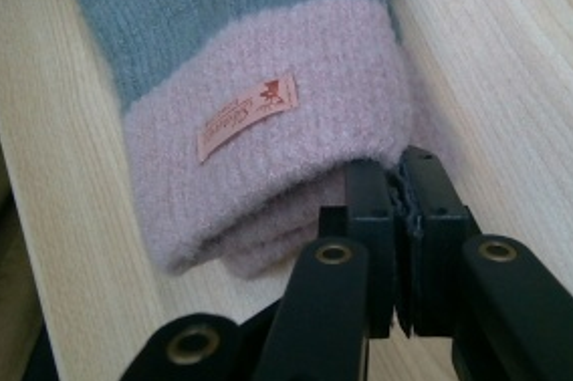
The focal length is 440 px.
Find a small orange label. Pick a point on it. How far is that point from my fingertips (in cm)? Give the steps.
Where the fingertips would meet: at (385, 176), depth ≈ 11.2 cm
Small orange label: at (267, 99), depth ≈ 11.6 cm
Forward = object depth − fingertip depth = 11.6 − 11.2 = 0.4 cm
Right of the fingertips ≈ -3.1 cm
Down from the fingertips ≈ -2.0 cm
Total distance = √(forward² + right² + down²) = √(0.4² + (-3.1)² + (-2.0)²) = 3.7 cm
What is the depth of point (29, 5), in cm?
17.5
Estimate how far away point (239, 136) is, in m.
0.109
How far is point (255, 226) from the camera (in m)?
0.113
